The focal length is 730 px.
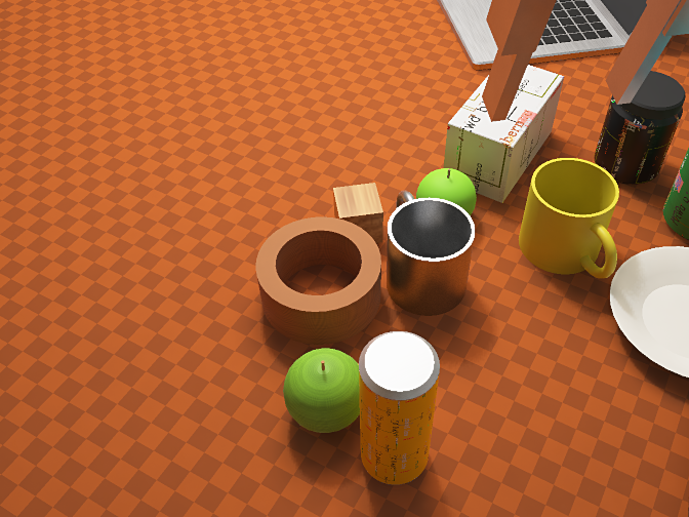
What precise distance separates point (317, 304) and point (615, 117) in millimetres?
364

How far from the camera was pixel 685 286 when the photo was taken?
66.8 centimetres

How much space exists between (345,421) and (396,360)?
0.11 metres

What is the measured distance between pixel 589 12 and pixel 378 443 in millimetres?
722

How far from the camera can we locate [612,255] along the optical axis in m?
0.62

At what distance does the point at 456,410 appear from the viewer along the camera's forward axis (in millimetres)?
595

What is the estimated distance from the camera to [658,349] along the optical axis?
2.025ft

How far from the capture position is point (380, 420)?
18.95 inches

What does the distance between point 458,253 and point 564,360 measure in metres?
0.13

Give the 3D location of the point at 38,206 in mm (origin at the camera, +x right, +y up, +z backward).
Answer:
(-315, 53, -767)

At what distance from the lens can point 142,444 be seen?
58.5 centimetres

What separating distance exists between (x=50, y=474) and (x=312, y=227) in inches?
11.57

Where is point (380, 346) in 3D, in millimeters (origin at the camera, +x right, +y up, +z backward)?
(24, -58, -479)

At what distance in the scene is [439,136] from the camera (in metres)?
0.83

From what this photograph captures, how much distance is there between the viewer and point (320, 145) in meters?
0.82

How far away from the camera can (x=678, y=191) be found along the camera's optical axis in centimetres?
69.1

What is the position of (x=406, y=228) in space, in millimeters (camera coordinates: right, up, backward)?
(57, 28, -670)
